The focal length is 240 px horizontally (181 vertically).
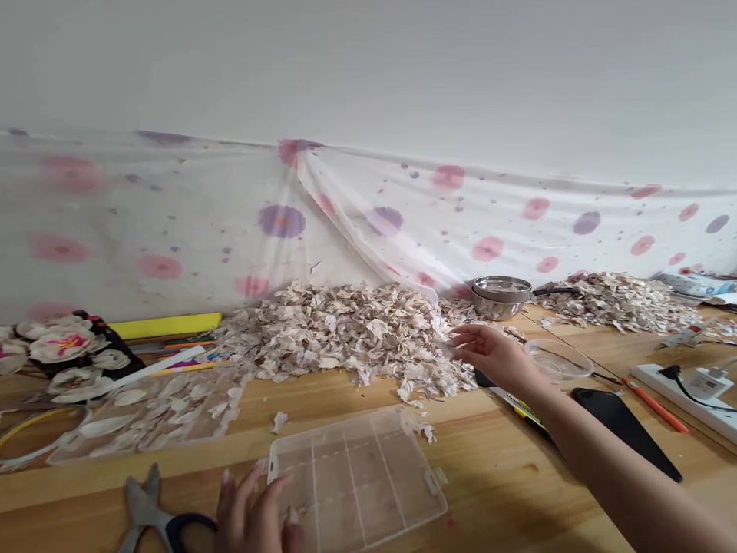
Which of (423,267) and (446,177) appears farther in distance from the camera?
(423,267)

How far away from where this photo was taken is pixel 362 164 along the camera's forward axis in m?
0.502

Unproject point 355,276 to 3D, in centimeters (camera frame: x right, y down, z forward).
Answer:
(-3.1, 0.0, 65.4)

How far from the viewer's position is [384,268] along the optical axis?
63.5 cm

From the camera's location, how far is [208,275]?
0.602 meters

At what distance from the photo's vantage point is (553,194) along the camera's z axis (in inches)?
23.34

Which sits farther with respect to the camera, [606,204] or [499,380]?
[606,204]

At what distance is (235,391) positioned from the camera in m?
0.435

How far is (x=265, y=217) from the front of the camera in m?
0.535

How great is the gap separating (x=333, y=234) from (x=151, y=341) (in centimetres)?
47.2

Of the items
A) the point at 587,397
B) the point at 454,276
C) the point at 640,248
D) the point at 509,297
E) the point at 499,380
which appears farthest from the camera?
the point at 587,397

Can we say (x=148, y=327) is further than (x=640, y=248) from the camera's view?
No

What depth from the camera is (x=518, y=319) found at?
2.223 ft

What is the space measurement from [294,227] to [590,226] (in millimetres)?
845

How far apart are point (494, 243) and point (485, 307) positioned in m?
0.242

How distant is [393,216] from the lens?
56.7 cm

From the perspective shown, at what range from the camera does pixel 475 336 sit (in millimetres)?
316

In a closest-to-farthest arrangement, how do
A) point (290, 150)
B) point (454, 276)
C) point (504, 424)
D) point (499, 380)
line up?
point (499, 380) < point (504, 424) < point (290, 150) < point (454, 276)

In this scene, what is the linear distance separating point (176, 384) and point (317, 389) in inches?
9.71

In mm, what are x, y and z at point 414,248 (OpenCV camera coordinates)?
(122, -96, 619)

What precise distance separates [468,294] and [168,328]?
2.446 ft

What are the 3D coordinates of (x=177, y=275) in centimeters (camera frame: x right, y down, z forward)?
(-41.9, -0.4, 59.7)

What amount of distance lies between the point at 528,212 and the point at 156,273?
91.7cm
